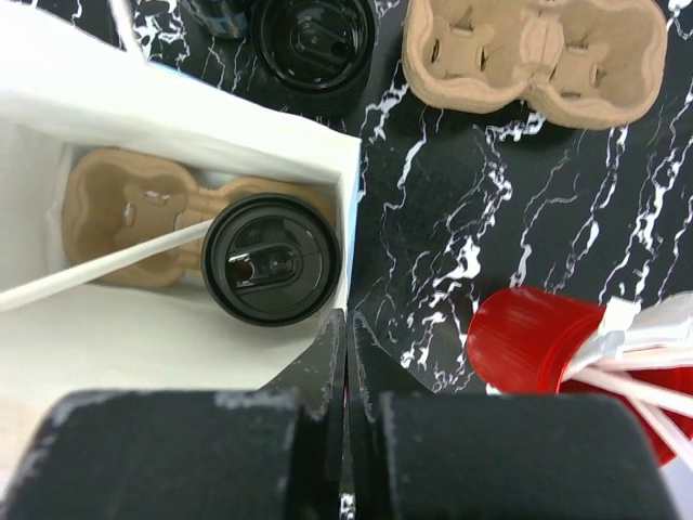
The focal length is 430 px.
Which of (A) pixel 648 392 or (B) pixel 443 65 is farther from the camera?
(B) pixel 443 65

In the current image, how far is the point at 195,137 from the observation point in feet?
0.884

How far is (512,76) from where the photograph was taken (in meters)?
0.340

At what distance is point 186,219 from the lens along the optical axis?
1.160ft

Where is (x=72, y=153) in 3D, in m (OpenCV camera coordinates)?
(-0.210, -0.084, 0.317)

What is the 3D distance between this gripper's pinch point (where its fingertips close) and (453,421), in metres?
0.116

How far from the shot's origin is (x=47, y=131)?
278 mm

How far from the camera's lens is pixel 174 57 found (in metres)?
0.372

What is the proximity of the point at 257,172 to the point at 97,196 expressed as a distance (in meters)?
0.135

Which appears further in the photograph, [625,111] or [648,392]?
[625,111]

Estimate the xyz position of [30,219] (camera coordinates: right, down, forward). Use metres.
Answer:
(-0.220, -0.031, 0.289)

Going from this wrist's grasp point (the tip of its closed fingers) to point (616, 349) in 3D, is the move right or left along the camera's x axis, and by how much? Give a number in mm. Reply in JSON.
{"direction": "right", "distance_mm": 131}

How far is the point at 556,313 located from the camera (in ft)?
1.031

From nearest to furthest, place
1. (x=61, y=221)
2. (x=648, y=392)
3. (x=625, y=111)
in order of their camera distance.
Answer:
(x=648, y=392) → (x=61, y=221) → (x=625, y=111)

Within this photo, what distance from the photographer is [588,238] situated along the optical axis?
0.421 m

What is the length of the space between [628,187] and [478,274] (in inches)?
6.98

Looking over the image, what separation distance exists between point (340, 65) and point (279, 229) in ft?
0.489

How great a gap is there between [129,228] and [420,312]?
0.912 feet

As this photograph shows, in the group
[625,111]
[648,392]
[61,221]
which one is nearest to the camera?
[648,392]

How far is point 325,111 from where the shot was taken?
0.363 metres

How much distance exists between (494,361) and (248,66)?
0.338m

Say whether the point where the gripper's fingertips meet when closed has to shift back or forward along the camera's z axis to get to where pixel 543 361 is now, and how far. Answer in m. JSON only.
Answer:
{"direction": "forward", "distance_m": 0.136}

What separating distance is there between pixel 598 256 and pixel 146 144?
0.423 m

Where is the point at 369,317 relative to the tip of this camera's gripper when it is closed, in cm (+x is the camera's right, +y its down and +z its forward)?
(2.0, 3.2, 25.7)

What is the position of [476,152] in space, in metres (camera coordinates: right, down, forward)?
(0.120, -0.107, 0.404)

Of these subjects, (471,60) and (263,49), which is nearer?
(263,49)

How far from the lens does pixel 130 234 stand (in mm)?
374
